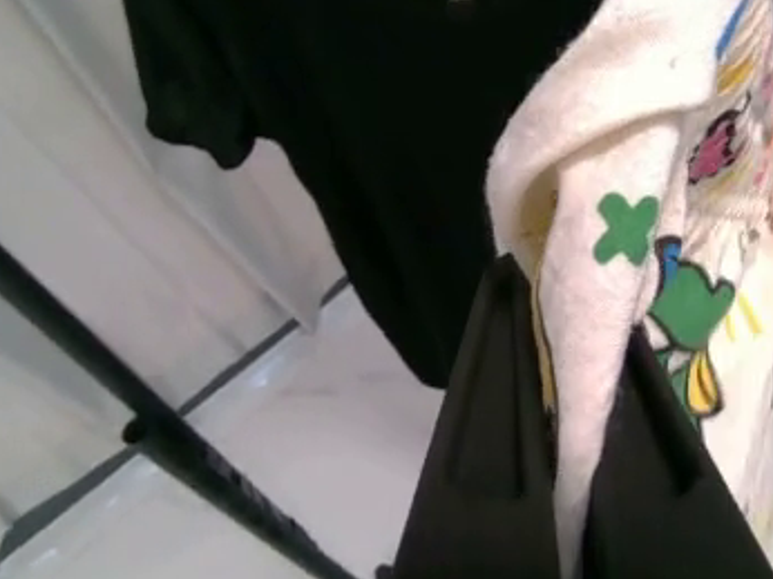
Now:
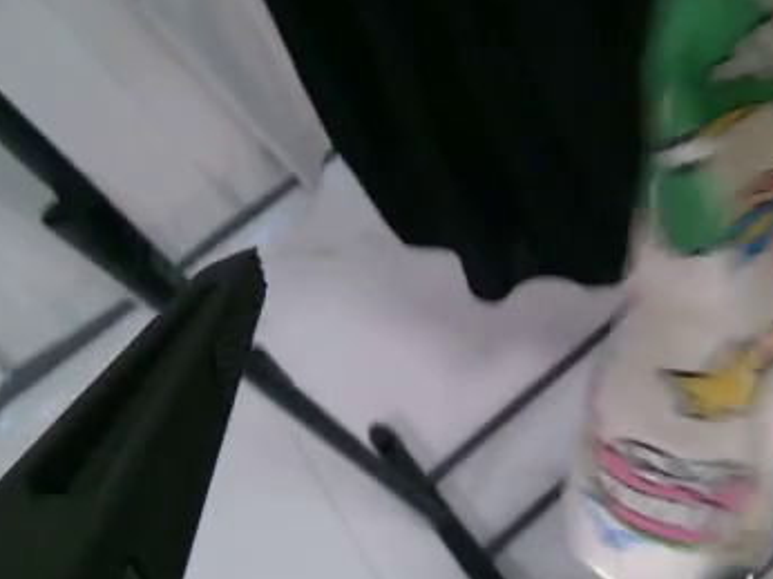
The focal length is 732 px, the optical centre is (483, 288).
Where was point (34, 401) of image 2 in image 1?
[32, 550]
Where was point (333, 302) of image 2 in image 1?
[336, 443]
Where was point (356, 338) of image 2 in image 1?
[359, 479]
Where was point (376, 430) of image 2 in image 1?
[380, 572]
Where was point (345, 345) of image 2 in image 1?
[349, 486]
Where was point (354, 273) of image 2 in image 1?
[354, 414]
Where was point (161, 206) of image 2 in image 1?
[168, 354]
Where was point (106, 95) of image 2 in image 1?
[121, 257]
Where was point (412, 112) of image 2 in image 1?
[427, 305]
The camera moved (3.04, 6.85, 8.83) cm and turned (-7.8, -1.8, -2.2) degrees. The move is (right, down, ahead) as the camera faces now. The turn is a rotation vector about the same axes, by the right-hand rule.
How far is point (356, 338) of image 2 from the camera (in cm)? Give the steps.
In image 1: (359, 479)
Lens distortion: small
Corrected for the turn = (359, 479) rotated by (7.8, 1.8, 2.2) degrees = (380, 371)
Parallax in y = 371 − 338 = 33 px
Pixels from centre = 371 − 288 = 83 px
Depth = (focal length × move down − pixels from centre × move ahead) ÷ parallax = (732 × 6.85 − 83 × 8.83) ÷ 33 = (5014.2 − 732.89) ÷ 33 = 4281.31 ÷ 33 = 129.7 cm
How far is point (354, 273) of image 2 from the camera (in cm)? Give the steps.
In image 1: (354, 414)
Lens distortion: small
Corrected for the turn = (354, 414) rotated by (7.8, 1.8, 2.2) degrees = (376, 308)
Parallax in y = 308 − 273 = 35 px
Pixels from centre = 308 − 288 = 20 px
Depth = (focal length × move down − pixels from centre × move ahead) ÷ parallax = (732 × 6.85 − 20 × 8.83) ÷ 35 = (5014.2 − 176.6) ÷ 35 = 4837.6 ÷ 35 = 138.2 cm
